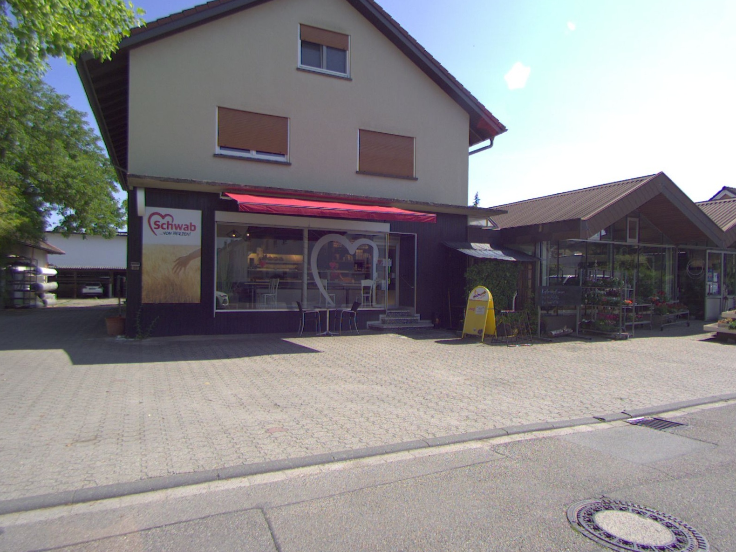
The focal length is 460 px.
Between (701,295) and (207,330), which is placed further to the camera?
(701,295)

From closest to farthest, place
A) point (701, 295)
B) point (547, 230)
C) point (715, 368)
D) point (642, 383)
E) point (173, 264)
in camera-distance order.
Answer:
1. point (642, 383)
2. point (715, 368)
3. point (173, 264)
4. point (547, 230)
5. point (701, 295)

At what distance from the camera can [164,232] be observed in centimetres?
1112

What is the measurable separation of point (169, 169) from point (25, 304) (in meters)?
14.4

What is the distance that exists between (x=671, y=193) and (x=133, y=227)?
15.5 meters

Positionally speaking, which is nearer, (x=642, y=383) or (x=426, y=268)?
(x=642, y=383)

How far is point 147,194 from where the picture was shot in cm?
1099

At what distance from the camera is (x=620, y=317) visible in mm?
14981

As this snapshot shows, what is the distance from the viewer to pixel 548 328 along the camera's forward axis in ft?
42.9

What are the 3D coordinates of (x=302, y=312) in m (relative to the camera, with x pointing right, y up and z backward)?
(-1.85, -0.98, -12.76)

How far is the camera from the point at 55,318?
14499mm

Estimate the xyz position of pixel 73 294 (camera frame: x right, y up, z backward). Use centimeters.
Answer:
(-2728, -164, -4147)

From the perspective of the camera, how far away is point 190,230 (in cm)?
1142

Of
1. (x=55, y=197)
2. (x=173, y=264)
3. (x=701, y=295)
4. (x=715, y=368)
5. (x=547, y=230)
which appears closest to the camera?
(x=715, y=368)

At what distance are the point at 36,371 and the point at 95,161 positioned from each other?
30.4 meters

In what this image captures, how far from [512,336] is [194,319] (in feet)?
27.6

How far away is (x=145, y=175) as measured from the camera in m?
10.2

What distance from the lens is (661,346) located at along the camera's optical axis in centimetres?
1139

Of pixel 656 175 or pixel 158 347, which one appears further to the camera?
pixel 656 175

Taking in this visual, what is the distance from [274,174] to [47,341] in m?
6.71

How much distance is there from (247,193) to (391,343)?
17.1ft

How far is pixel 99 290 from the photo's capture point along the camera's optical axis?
138 feet

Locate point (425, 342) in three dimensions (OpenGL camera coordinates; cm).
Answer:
(140, -155, -1125)
